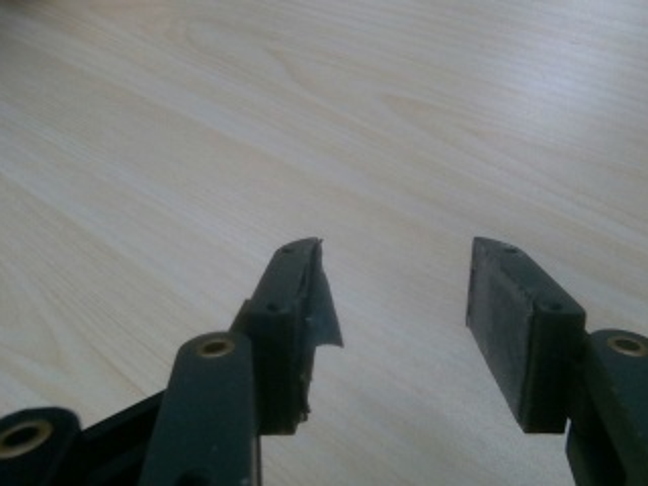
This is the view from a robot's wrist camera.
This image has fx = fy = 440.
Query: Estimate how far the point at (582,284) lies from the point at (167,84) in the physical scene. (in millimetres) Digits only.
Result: 250
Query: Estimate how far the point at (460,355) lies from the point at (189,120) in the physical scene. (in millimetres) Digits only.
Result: 191
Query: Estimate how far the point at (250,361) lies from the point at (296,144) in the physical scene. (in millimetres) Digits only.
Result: 178
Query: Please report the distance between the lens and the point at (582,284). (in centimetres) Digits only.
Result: 16.9
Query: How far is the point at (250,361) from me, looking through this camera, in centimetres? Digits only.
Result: 6.7
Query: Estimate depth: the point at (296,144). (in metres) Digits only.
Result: 0.231
